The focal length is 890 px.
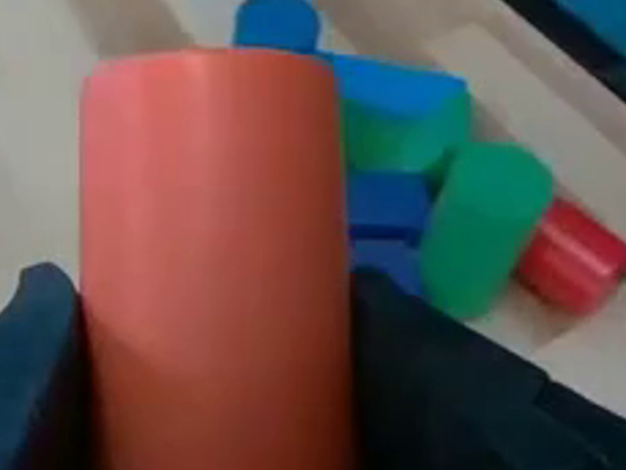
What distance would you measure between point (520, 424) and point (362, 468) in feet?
0.093

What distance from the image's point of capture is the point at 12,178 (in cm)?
32.1

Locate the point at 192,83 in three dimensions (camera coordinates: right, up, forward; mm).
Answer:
(-12, 15, 85)

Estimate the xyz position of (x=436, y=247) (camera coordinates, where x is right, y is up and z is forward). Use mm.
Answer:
(37, -3, 297)

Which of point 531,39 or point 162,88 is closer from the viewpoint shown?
point 162,88

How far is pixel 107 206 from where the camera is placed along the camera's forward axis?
87 millimetres

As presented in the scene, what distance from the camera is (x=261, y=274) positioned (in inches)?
3.39

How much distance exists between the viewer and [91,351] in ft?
0.294

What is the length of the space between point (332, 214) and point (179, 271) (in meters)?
0.018

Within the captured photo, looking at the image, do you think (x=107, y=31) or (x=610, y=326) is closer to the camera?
(x=610, y=326)

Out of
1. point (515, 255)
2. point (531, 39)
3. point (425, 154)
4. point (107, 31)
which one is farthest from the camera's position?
point (531, 39)

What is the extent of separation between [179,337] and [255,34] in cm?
23.1

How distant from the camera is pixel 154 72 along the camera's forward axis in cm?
8.6

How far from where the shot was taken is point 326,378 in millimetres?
91

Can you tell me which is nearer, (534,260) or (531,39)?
(534,260)

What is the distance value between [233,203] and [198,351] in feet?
0.047

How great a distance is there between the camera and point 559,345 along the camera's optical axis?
0.319 metres

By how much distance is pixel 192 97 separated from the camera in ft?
0.279

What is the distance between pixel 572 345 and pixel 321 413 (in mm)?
244

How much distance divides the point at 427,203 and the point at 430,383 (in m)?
0.248

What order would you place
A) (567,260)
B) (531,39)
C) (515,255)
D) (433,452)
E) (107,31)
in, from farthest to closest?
(531,39) > (107,31) > (567,260) > (515,255) > (433,452)

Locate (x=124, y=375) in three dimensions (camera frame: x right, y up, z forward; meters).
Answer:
(-0.018, -0.014, 0.086)

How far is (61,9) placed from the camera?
0.380 metres
